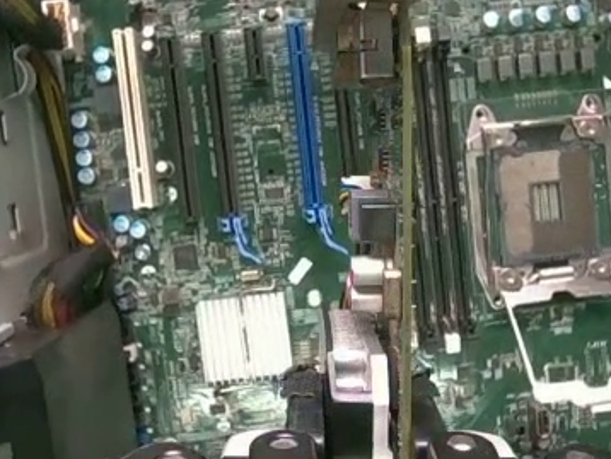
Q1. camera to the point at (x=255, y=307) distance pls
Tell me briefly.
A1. Around 33.5 cm.

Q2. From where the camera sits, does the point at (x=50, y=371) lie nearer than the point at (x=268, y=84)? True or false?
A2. True.

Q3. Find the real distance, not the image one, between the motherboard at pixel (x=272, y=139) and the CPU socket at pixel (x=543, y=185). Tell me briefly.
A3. ~13.8 cm

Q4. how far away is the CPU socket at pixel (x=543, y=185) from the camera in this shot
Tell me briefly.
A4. The CPU socket at pixel (x=543, y=185) sits about 33.4 cm away.

